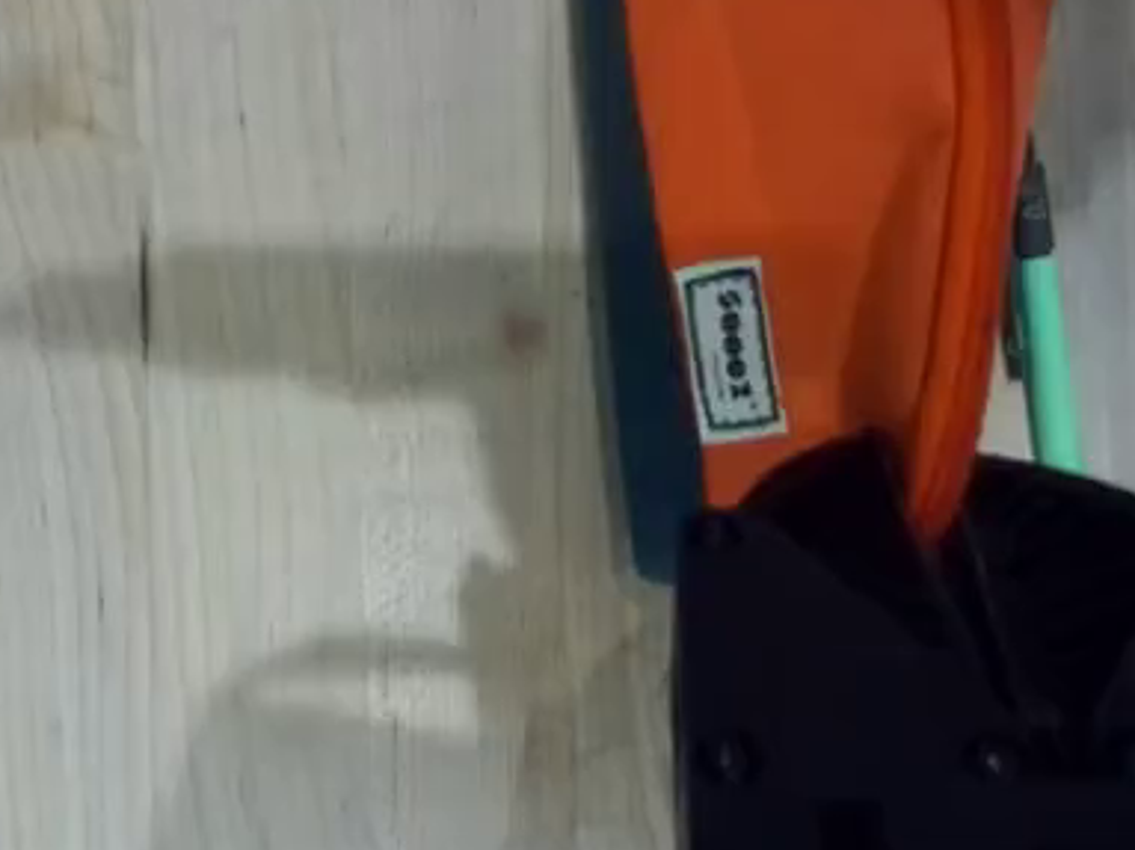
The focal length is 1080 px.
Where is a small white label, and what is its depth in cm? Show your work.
Position in the image: (721, 291)
Edge pixels: (716, 261), (745, 439)
Span in pixels = sqrt((745 - 716)**2 + (439 - 261)**2) = 180 px
Real span ~ 3.5 cm
Distance from the camera = focal length * real span / span in pixels = 1080 * 3.5 / 180 = 21.0 cm
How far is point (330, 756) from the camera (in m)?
0.248
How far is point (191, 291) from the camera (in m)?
0.245
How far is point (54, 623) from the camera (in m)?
0.238
